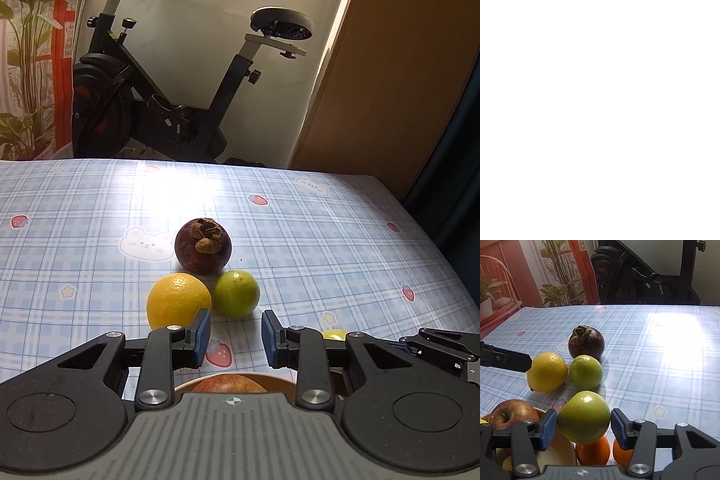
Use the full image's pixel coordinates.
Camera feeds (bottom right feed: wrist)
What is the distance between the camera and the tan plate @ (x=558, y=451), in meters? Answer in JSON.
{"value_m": 0.202}
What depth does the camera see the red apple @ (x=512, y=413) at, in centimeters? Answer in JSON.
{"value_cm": 19.7}
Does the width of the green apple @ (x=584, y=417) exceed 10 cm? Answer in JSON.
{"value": false}
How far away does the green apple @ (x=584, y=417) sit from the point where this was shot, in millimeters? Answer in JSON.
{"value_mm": 130}
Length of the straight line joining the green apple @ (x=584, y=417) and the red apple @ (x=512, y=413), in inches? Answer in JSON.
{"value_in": 4.0}
